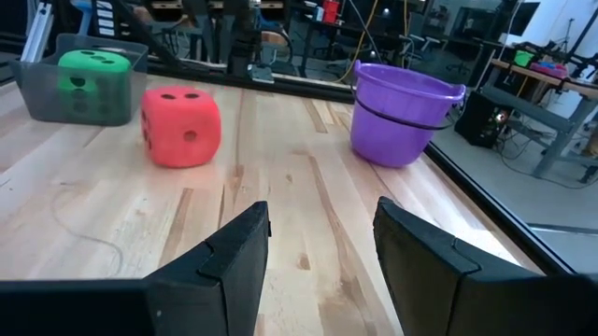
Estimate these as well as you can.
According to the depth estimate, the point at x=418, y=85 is 52 cm from the camera.
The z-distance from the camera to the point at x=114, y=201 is 31 cm.
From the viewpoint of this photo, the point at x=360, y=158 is 50 cm away.
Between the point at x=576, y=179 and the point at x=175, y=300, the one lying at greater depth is the point at x=576, y=179.
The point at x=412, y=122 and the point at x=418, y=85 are 13 cm apart.
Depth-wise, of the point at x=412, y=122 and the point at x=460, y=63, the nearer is the point at x=412, y=122.
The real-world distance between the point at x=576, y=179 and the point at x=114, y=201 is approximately 389 cm.
